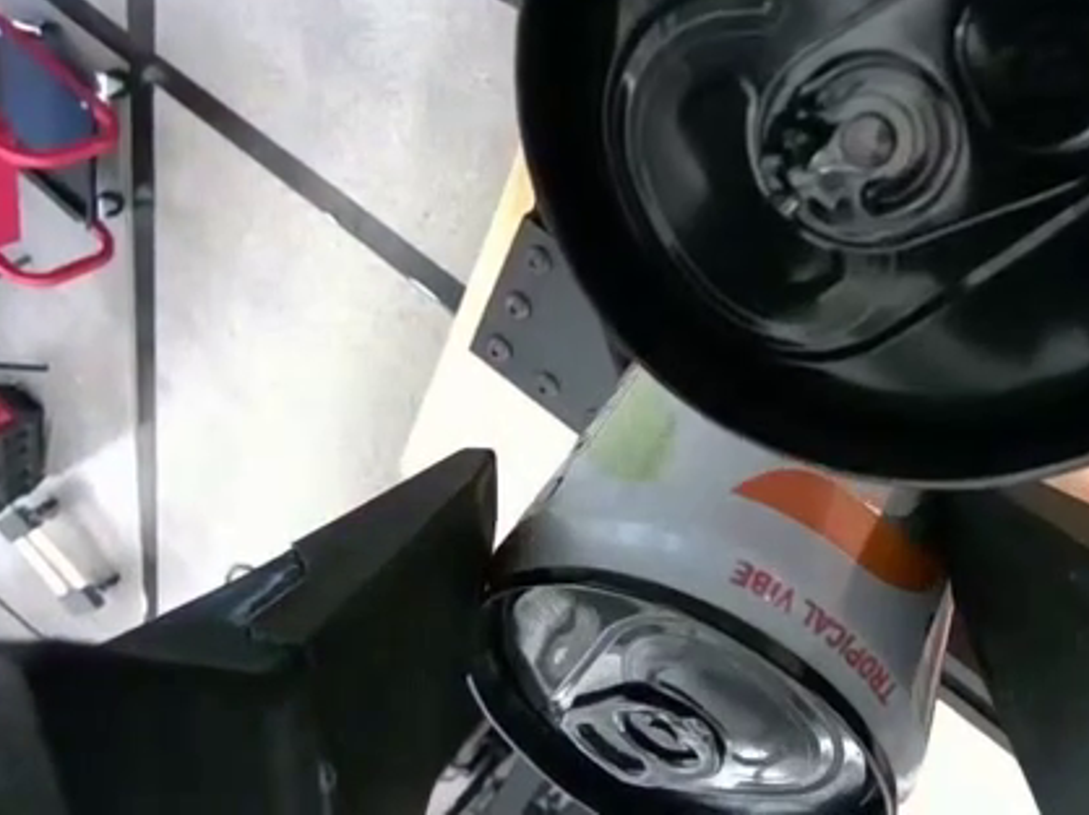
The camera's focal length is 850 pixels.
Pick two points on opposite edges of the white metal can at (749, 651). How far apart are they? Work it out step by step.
True span ≈ 4.9 cm
Opposite edges: (506, 539), (925, 732)
Span in the image = √((925 - 506)² + (732 - 539)²) = 461 px
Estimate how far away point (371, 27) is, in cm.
129.9
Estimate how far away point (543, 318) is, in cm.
26.1
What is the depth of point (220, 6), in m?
1.426
